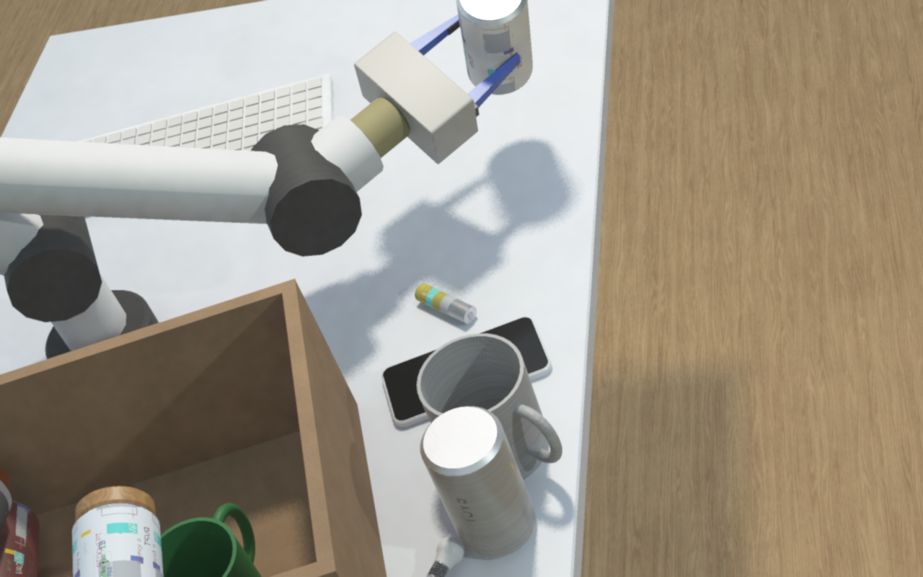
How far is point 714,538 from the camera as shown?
220.8cm

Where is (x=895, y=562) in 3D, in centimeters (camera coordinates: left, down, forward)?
(-63.4, 40.1, 210.1)

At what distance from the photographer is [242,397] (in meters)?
1.265

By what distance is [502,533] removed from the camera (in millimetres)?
1134

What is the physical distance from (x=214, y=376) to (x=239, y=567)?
20.5 cm

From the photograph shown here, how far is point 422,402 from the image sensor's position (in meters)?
1.165

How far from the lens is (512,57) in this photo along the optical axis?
4.459ft

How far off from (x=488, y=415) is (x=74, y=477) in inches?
16.66

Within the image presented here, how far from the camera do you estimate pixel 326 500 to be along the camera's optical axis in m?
1.027

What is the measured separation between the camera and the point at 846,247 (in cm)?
254.4

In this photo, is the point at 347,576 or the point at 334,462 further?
the point at 334,462

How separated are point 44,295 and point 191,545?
1.045ft

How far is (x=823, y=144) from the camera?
2738 millimetres

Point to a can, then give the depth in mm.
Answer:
(496,40), 1333 mm

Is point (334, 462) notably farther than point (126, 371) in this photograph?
No

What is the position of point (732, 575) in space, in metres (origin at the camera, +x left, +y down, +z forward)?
(-0.408, 0.430, 2.157)

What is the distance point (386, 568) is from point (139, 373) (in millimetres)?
268
